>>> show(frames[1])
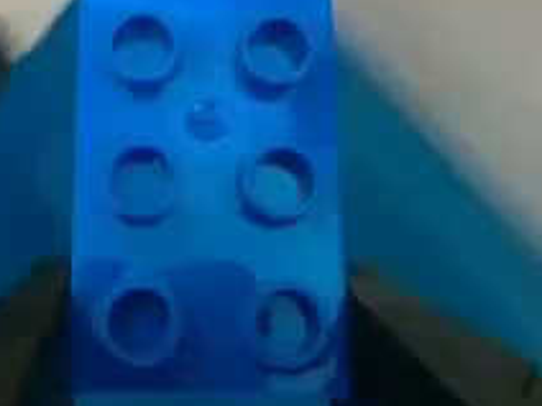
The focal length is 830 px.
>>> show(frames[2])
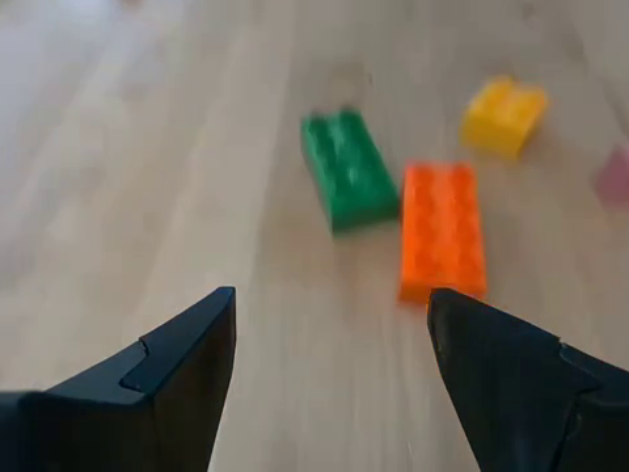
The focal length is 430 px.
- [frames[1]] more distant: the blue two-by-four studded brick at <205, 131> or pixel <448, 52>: pixel <448, 52>
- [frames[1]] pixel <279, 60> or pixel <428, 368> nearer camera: pixel <428, 368>
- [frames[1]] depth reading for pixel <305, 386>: 0.09 meters
